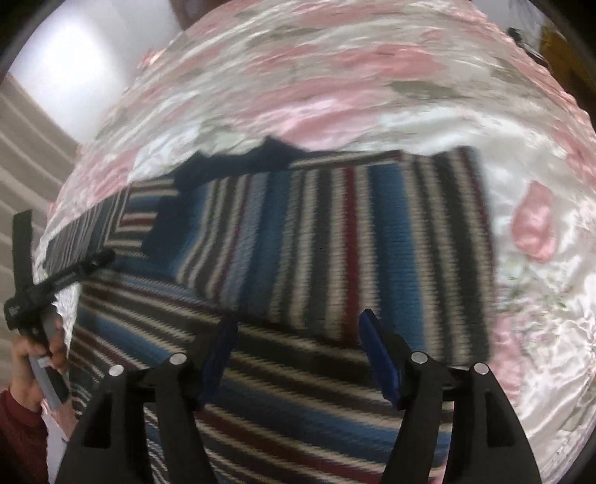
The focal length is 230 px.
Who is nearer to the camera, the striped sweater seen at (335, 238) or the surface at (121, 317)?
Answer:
striped sweater seen at (335, 238)
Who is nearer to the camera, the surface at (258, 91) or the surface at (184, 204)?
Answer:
surface at (184, 204)
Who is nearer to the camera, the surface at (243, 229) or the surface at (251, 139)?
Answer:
surface at (243, 229)
